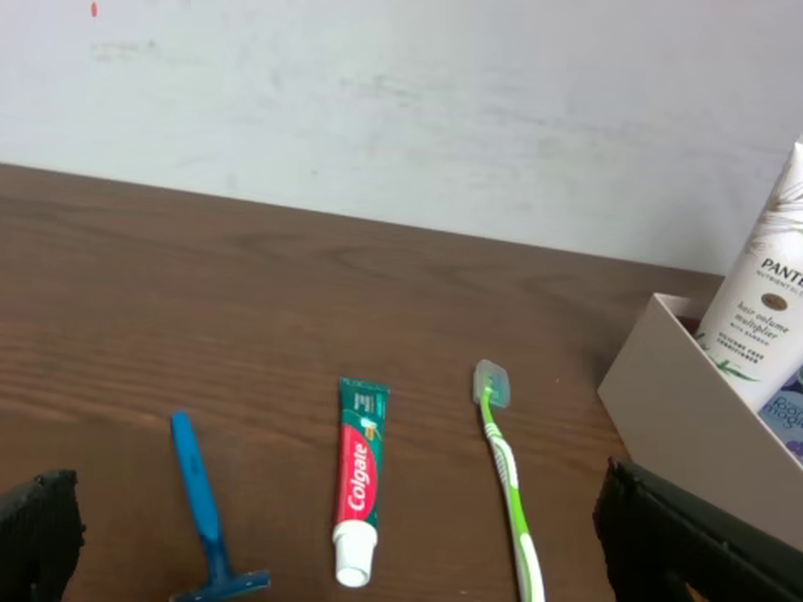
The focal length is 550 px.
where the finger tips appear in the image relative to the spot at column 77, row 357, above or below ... below
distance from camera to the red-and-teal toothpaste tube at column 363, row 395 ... 35.6 centimetres
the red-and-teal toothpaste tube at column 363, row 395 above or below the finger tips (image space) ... above
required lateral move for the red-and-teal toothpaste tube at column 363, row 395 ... right
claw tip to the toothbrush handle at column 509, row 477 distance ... 25.6 centimetres
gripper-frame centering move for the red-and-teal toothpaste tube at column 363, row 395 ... right: 2.3 centimetres and down: 13.9 centimetres
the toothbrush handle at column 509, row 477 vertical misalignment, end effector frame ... down: 15.9 centimetres
